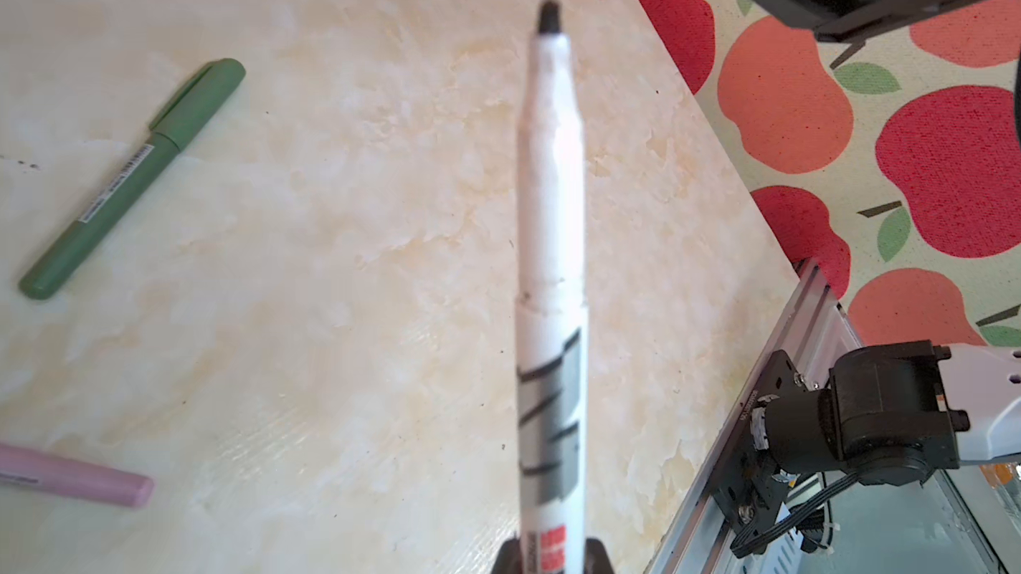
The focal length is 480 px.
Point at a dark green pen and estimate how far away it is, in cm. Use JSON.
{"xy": [194, 103], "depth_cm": 23.6}
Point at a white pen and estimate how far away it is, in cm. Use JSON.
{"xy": [553, 309], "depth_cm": 6.3}
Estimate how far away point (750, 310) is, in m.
0.513
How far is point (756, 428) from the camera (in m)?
0.422
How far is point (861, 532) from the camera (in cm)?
50.2
